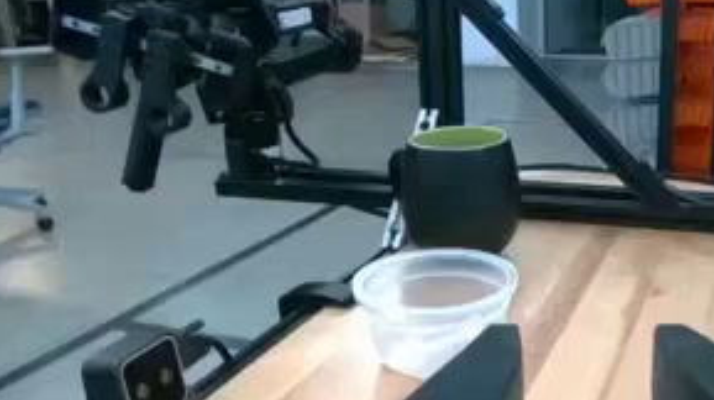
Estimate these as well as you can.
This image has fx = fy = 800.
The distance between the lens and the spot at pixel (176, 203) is 4.08 m.
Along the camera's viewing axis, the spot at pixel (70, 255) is 3.46 m out.
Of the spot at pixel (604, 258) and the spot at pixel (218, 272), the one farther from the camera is the spot at pixel (218, 272).
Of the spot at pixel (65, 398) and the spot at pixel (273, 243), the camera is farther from the spot at pixel (273, 243).
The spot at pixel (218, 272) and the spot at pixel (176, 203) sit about 1.06 m from each other.
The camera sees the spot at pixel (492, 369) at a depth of 0.09 m.
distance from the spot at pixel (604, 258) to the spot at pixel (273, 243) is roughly 2.75 m
